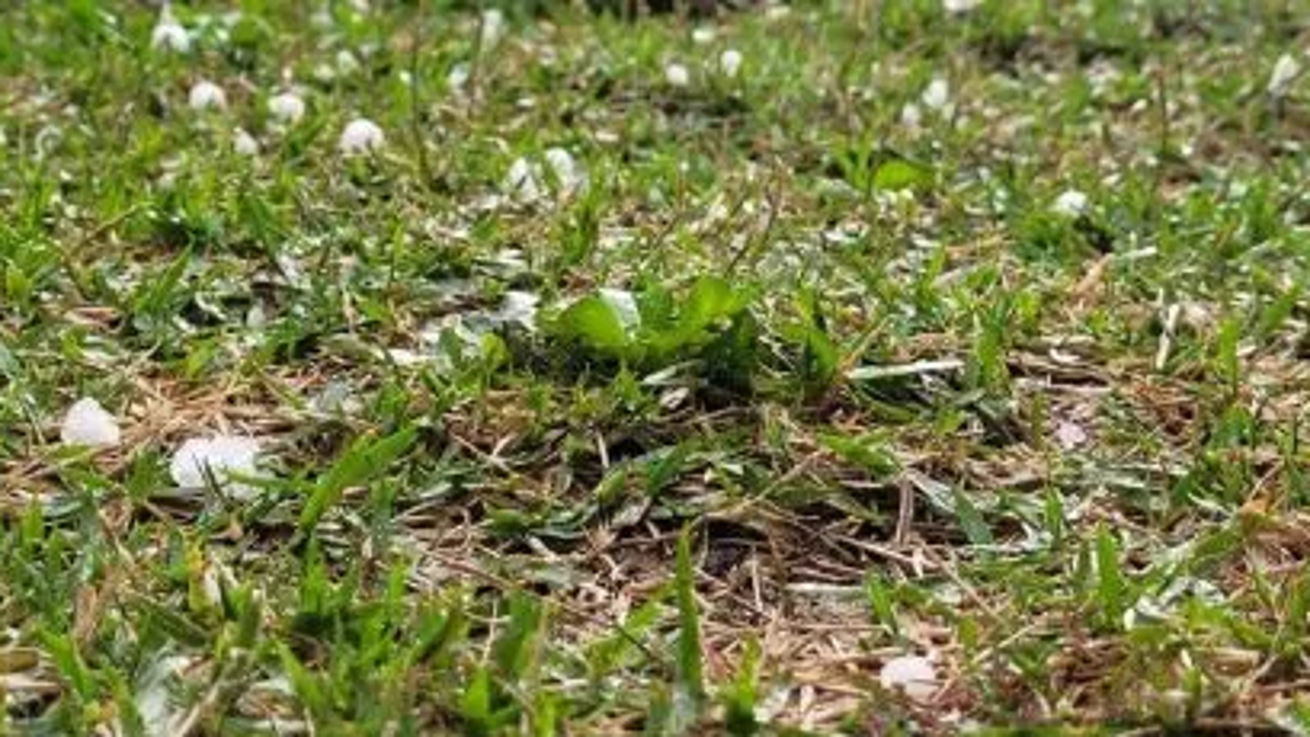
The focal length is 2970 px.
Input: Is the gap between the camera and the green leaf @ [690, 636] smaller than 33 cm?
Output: No
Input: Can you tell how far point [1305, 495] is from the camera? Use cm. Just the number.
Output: 53.3
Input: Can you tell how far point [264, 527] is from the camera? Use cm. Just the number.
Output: 51.5
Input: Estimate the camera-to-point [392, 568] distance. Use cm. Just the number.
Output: 49.7
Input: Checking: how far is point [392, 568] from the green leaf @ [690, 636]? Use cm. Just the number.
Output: 5.6
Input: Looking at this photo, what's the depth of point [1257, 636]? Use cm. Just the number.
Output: 47.8
